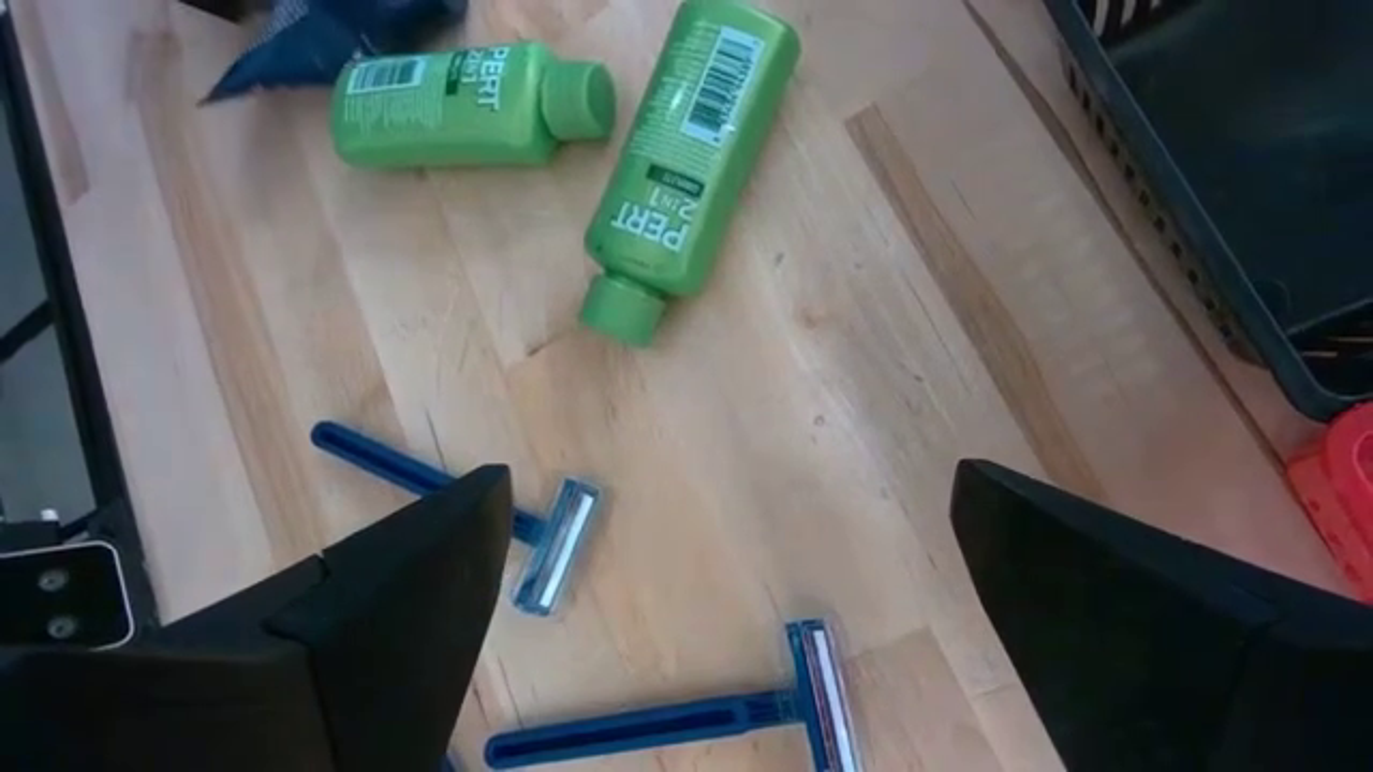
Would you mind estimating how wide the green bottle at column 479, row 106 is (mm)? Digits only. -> 35
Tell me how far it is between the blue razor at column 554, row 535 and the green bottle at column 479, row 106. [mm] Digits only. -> 133
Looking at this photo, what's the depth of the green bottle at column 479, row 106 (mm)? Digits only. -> 215
